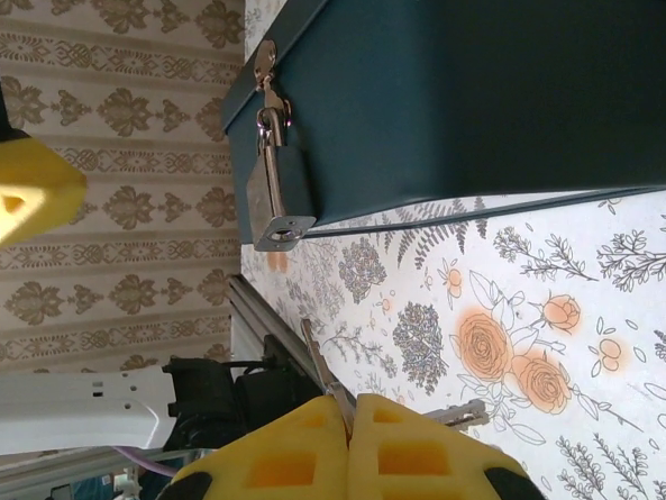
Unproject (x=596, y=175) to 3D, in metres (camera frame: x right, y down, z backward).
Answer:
(0.074, -0.021, -0.120)

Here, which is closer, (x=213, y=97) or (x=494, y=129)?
(x=494, y=129)

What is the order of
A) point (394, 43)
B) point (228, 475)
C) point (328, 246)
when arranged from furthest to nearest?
point (328, 246), point (394, 43), point (228, 475)

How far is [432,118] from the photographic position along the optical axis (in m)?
0.10

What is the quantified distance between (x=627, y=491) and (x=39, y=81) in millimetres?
739

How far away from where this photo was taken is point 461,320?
0.867ft

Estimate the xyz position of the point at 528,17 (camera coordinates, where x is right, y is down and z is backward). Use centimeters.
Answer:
(4.9, -5.9, -10.9)

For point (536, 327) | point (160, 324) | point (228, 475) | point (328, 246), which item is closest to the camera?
point (228, 475)

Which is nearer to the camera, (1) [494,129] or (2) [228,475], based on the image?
(2) [228,475]

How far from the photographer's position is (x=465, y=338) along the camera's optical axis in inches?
10.32

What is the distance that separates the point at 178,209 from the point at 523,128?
0.67 metres

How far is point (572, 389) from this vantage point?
0.20 meters

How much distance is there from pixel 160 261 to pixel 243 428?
0.37m

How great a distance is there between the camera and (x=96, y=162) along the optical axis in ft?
2.11

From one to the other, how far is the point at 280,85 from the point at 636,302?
6.43 inches

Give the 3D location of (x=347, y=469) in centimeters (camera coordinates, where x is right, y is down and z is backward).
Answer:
(0.2, 3.2, -6.3)

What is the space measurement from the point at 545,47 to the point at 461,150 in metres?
0.04

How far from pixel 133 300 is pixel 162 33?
0.41m

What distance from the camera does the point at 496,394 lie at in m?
0.24

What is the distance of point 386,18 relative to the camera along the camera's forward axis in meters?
0.10

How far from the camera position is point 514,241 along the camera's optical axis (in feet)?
0.74

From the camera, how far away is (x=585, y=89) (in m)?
0.12

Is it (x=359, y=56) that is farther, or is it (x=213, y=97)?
(x=213, y=97)
